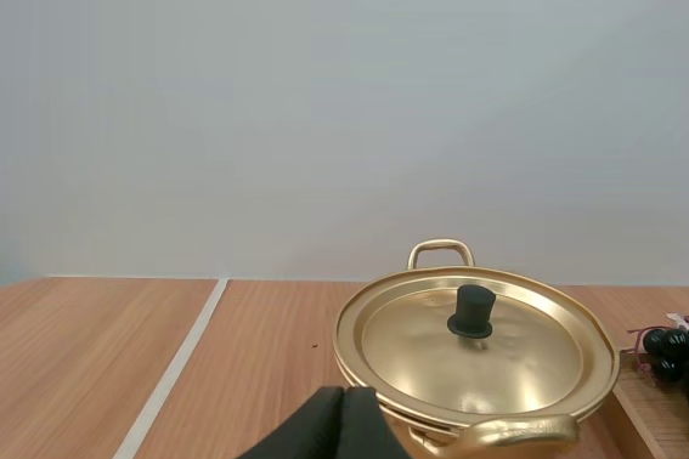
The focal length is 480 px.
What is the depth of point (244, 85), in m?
0.399
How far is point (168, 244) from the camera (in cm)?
46.9
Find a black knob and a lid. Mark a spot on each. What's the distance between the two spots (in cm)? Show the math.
Black knob: pixel (476, 300), depth ≈ 27.4 cm
Lid: pixel (466, 345), depth ≈ 27.2 cm
Difference across the image ≈ 2.7 cm
Depth difference = 27.4 − 27.2 = 0.2 cm
Distance = √(difference across the image² + depth difference²) = √(2.7² + 0.2²) = 2.7 cm
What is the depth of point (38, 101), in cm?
39.8
